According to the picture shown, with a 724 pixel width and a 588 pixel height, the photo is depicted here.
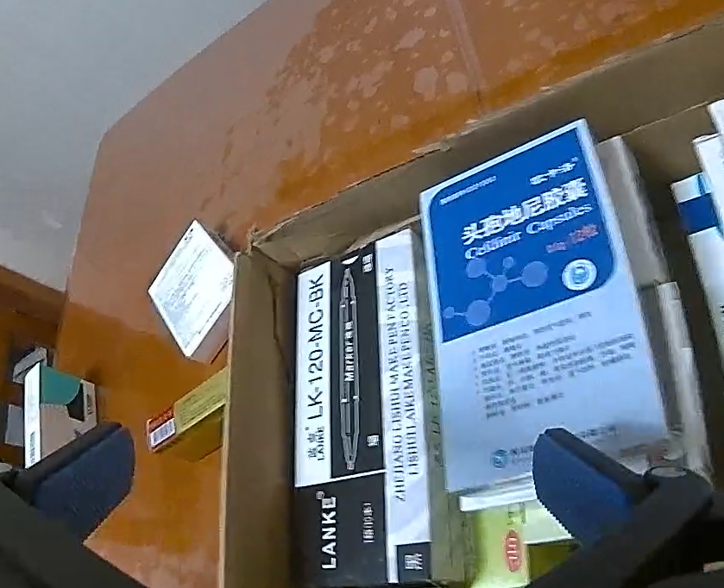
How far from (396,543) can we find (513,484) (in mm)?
57

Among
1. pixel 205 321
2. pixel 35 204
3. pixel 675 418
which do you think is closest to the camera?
pixel 675 418

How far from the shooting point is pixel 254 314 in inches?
11.17

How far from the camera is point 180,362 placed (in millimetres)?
463

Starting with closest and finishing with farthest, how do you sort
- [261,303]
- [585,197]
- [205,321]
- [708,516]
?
[708,516] < [585,197] < [261,303] < [205,321]

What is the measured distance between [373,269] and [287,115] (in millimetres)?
268

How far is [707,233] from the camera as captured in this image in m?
0.226

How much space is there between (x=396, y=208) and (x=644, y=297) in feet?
0.370

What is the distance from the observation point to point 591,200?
0.196 m

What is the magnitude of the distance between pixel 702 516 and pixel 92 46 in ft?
4.812

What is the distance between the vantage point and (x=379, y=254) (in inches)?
10.88

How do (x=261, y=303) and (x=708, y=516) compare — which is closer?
(x=708, y=516)

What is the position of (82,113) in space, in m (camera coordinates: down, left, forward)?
(-0.449, 0.691, 1.446)

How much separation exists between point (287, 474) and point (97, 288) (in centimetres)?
41.2

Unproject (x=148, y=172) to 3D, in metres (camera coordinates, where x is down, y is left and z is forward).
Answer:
(-0.123, 0.214, 0.616)

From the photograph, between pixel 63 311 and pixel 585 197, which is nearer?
pixel 585 197

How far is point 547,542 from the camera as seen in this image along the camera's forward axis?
0.208m

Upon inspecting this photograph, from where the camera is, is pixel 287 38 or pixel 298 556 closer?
pixel 298 556

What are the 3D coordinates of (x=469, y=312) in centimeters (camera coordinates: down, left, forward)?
(0.6, -3.5, 21.2)

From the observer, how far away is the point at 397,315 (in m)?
0.257

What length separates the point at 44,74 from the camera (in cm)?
131.4

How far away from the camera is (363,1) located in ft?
1.647

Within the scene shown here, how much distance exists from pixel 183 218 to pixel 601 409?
1.442 ft
